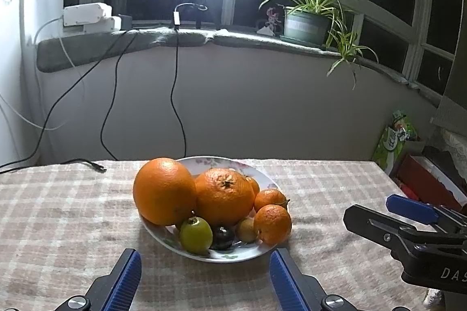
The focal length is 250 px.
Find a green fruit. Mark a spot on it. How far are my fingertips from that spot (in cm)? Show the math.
Where the fingertips would meet: at (205, 253), depth ≈ 13.1 cm
Green fruit: at (196, 235), depth ≈ 23.0 cm
Ahead = object depth − fingertip depth = 23.0 − 13.1 = 9.9 cm
Right of the fingertips ≈ -0.9 cm
Down from the fingertips ≈ 0.9 cm
Straight-line distance = √(ahead² + right² + down²) = √(9.9² + (-0.9)² + 0.9²) = 10.0 cm
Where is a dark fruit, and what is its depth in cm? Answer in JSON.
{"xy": [223, 237], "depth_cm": 25.1}
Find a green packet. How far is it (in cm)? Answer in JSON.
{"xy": [393, 137], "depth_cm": 74.6}
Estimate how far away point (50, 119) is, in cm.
55.9
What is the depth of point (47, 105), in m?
0.538
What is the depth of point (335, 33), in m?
0.492
